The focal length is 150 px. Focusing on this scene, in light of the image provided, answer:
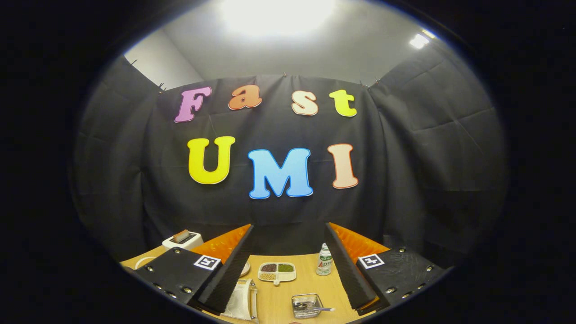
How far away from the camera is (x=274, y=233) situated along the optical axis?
0.714m

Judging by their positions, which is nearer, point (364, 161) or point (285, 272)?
point (285, 272)

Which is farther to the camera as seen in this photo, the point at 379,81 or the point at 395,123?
the point at 379,81

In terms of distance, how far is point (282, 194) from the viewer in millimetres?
735

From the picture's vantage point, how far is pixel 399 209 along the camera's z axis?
66.7 cm

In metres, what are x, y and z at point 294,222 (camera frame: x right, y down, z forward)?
(0.015, 0.331, 0.731)

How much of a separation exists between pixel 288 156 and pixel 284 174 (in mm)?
105

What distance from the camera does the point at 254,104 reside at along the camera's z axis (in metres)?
0.751

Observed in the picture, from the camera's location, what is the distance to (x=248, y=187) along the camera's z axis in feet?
2.349

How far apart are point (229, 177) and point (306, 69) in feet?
4.700

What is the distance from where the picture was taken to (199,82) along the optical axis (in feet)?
2.333

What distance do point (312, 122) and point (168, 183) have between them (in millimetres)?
946

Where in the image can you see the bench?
(310, 288)

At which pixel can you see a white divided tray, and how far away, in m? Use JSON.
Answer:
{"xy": [276, 272], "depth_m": 0.451}

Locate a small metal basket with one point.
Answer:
[306,306]

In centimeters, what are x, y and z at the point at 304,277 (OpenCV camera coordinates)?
(5.0, 49.8, 42.4)

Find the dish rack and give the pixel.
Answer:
[243,300]

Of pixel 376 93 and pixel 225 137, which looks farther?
pixel 376 93

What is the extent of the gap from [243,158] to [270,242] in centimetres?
53.7

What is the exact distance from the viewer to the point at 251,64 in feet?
3.965

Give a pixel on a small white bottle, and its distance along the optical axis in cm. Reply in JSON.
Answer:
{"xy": [324, 260], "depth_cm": 40.7}

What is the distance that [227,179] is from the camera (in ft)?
2.310

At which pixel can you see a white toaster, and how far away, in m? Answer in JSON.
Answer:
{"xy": [182, 240], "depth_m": 0.407}
